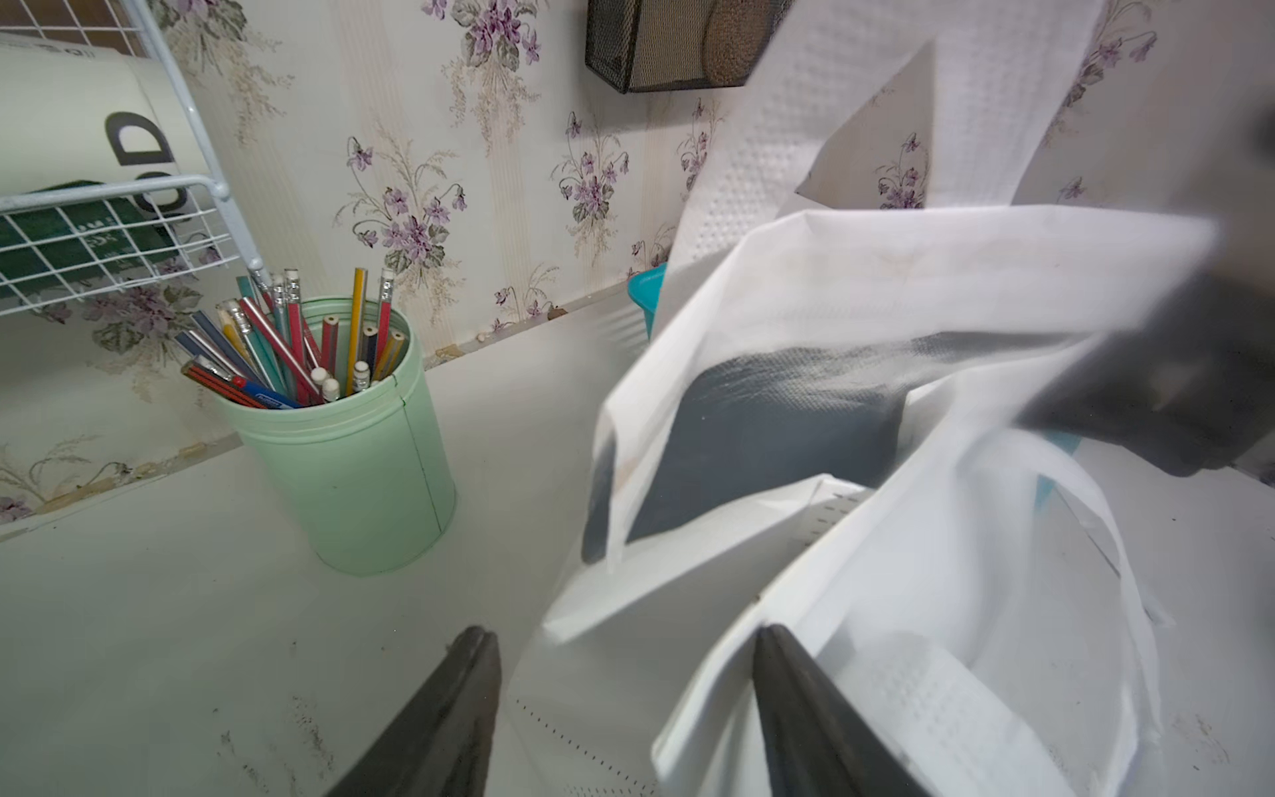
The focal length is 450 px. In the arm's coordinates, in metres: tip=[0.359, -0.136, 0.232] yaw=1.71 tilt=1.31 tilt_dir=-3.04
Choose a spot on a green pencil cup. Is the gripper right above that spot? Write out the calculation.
Green pencil cup: pixel (352, 455)
Going straight down, the gripper lands: below the image
Error right in the image ~ -0.142 m
Error up in the image ~ 0.127 m
Image right, in the arm's axes = (cos(yaw), sin(yaw)) = (cos(1.71), sin(1.71)) = (-0.139, 0.990)
Image up, in the arm's axes = (-sin(yaw), cos(yaw)) = (-0.990, -0.139)
Move = error right * image right + error up * image up = -0.142 * (-0.139, 0.990) + 0.127 * (-0.990, -0.139) = (-0.106, -0.158) m
Goal = tip + move = (0.359, -0.136) + (-0.106, -0.158) = (0.253, -0.294) m
Length of the move = sqrt((-0.106)**2 + (-0.158)**2) = 0.190 m
Lined up (within 0.02 m)? 0.190 >= 0.02, so no
